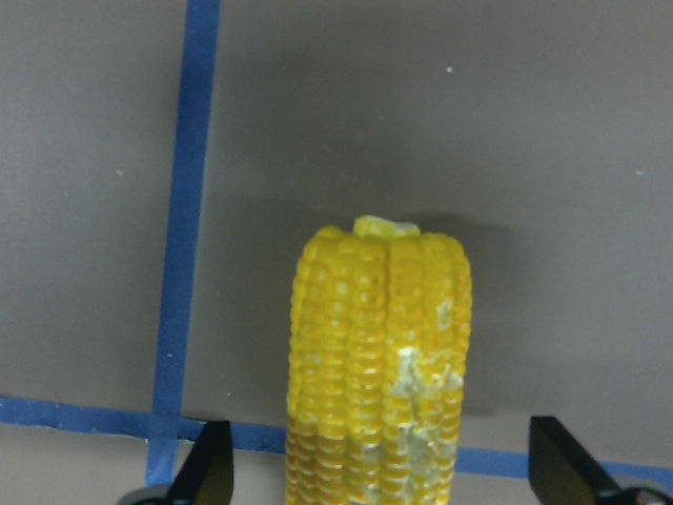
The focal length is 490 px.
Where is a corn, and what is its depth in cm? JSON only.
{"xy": [382, 315], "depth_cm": 12.2}
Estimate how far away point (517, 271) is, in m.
0.169
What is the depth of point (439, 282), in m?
0.125
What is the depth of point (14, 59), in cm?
15.2
